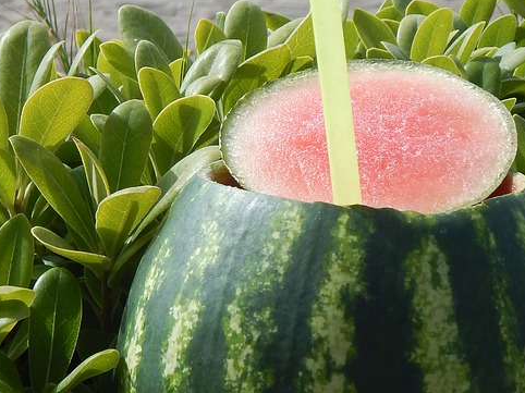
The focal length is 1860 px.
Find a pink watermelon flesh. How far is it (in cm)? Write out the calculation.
Pixel: (392, 138)
Edge pixels: (222, 136), (515, 138)
Size in pixels = √((515 - 222)² + (138 - 136)²) = 293 px
Physical size ≈ 13.3 cm
Distance from the camera = focal length · physical size / size in pixels = 1860 · 13.3 / 293 = 84.4 cm
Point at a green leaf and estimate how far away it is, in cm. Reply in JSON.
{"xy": [52, 328], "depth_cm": 87.0}
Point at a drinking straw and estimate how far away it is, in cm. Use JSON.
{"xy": [330, 49], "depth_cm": 77.8}
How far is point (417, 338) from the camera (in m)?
0.774
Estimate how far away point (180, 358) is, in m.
0.802
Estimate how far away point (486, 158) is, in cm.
83.3
